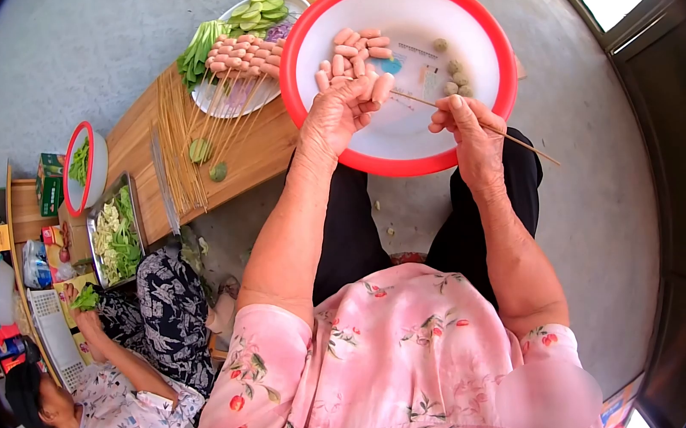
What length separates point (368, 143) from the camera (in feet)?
1.56

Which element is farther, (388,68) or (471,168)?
(388,68)

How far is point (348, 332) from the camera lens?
10.65 inches

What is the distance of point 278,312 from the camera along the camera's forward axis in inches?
10.12

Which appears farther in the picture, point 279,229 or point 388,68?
point 388,68

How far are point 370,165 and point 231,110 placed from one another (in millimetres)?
360

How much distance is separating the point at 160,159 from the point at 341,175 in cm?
57.1

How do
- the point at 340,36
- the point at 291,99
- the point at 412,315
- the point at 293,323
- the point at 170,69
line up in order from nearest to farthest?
the point at 293,323 < the point at 412,315 < the point at 291,99 < the point at 340,36 < the point at 170,69

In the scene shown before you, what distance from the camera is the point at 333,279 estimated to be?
0.39 meters

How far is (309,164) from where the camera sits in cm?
31.1

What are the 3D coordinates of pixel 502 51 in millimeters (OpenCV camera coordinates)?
(244, -248, 289)

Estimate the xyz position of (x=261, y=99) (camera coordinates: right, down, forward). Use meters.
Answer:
(-0.173, -0.241, 0.498)

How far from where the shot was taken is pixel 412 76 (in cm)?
43.6

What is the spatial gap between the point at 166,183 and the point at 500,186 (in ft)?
2.44

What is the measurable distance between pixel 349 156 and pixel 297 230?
0.13 meters

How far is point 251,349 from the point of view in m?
0.21

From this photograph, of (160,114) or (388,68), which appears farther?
(160,114)

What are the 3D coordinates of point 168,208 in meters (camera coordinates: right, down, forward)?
(-0.476, -0.013, 0.603)

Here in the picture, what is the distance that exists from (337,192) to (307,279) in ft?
0.46

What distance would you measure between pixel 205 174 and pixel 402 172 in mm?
463

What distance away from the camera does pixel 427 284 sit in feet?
1.15

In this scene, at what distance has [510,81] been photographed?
292 mm

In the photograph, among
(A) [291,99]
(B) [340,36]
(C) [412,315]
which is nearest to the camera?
(C) [412,315]
